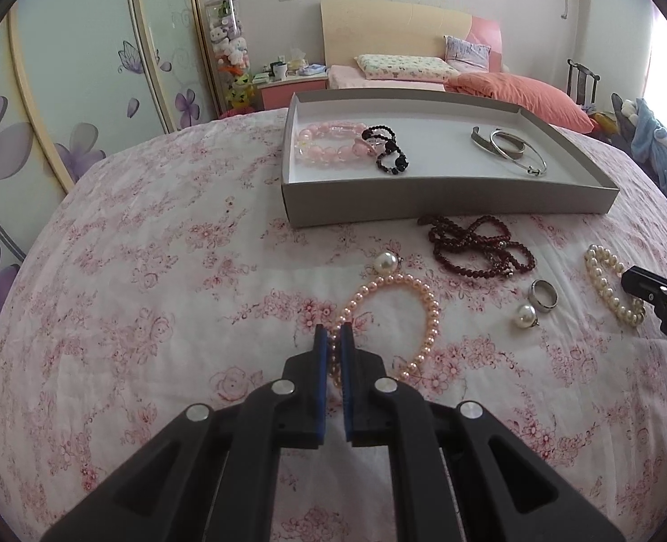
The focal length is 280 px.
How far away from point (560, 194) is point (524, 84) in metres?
1.262

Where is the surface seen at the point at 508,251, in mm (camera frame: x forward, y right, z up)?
(156, 116, 12)

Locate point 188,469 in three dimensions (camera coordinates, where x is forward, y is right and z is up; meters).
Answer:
(0.042, -0.031, -0.043)

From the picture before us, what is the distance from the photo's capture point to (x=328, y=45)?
1.477 meters

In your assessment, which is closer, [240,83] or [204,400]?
[204,400]

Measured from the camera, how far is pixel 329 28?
4.517 feet

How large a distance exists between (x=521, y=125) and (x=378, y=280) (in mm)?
351

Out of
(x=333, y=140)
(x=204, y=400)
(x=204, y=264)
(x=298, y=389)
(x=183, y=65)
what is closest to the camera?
(x=298, y=389)

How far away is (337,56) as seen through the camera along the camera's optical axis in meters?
1.550

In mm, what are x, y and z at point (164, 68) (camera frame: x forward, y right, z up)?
(954, -902, 1068)

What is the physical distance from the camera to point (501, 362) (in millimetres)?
114

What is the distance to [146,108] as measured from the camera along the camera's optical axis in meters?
0.909

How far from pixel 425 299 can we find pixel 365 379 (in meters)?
0.073

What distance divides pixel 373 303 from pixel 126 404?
5.79 inches

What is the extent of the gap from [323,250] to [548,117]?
135.5 cm

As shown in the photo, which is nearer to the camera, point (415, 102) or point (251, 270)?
point (251, 270)

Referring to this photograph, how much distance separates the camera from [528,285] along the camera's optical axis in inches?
5.49

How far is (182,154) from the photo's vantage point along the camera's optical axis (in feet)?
0.888

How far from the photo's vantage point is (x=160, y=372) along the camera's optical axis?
0.385 feet

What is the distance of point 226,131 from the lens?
0.974 feet

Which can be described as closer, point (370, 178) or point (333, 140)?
point (370, 178)

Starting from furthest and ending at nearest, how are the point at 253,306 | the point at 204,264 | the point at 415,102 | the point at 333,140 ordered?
the point at 415,102, the point at 333,140, the point at 204,264, the point at 253,306

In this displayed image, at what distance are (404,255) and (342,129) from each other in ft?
0.543
